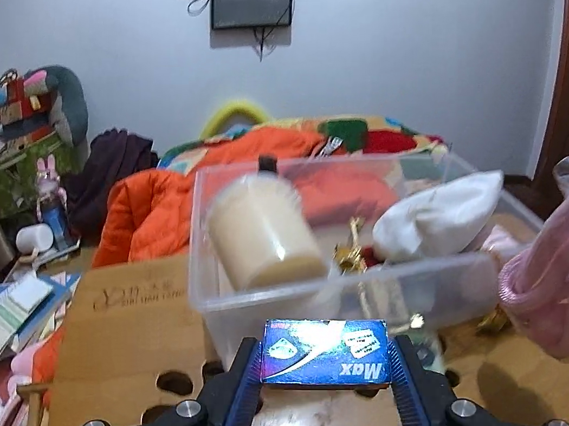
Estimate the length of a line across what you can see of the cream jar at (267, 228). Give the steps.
Actual size ≈ 5.5 cm
Opposite edges: (216, 254), (302, 212)
Size in the image = sqrt((302 - 216)^2 + (254 - 212)^2) = 96 px
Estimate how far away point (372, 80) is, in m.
1.677
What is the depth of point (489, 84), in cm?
179.7
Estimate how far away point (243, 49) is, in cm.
141.7
